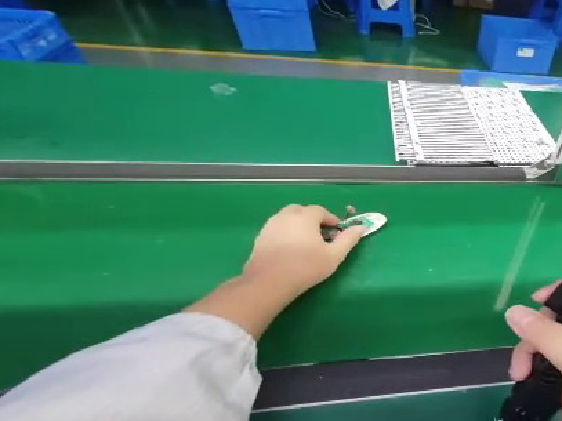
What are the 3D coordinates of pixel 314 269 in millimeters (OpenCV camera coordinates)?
(25, 67, 409)

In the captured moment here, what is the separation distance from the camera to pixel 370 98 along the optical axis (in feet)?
4.078

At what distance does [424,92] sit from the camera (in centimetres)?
77.6

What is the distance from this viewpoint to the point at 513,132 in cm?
62.3

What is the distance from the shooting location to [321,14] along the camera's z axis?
11.036 ft

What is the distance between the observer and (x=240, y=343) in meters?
0.311

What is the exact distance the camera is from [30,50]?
2.128m

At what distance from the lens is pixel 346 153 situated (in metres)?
1.367

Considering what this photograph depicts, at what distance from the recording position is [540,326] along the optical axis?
17.9 cm

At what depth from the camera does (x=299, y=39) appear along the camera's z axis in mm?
2814
